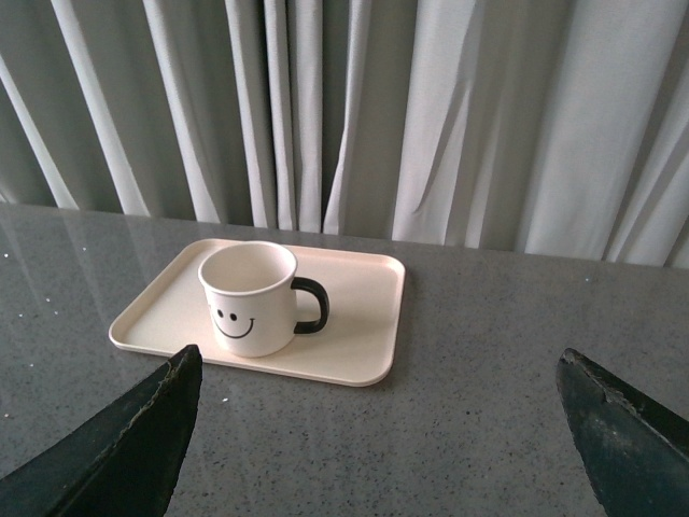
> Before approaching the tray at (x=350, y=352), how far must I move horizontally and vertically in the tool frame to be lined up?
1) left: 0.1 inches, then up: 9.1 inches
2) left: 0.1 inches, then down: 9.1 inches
2) left: 0.1 inches, then down: 9.1 inches
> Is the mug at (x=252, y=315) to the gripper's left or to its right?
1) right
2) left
2) left
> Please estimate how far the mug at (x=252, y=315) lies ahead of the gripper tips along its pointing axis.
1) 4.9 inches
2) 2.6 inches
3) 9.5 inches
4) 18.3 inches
3) 9.5 inches
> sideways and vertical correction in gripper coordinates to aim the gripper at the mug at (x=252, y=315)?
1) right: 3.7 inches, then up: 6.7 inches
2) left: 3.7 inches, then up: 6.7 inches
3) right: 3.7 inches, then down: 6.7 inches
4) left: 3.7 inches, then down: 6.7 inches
4) left: 3.7 inches, then down: 6.7 inches
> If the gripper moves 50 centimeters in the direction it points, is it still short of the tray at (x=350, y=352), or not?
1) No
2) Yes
1) No
